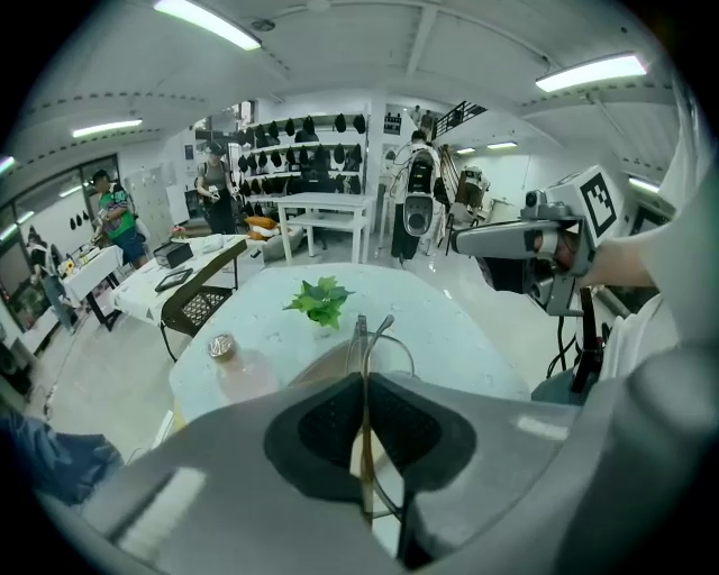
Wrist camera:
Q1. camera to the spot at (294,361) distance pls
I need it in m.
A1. 0.246 m

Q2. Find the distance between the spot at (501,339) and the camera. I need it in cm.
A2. 122.2 cm

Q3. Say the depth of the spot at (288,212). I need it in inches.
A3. 91.4 in

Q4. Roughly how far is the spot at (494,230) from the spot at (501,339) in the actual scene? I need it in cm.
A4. 165.0 cm

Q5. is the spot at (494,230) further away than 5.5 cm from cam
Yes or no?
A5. yes

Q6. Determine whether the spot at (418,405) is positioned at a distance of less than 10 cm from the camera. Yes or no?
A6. yes

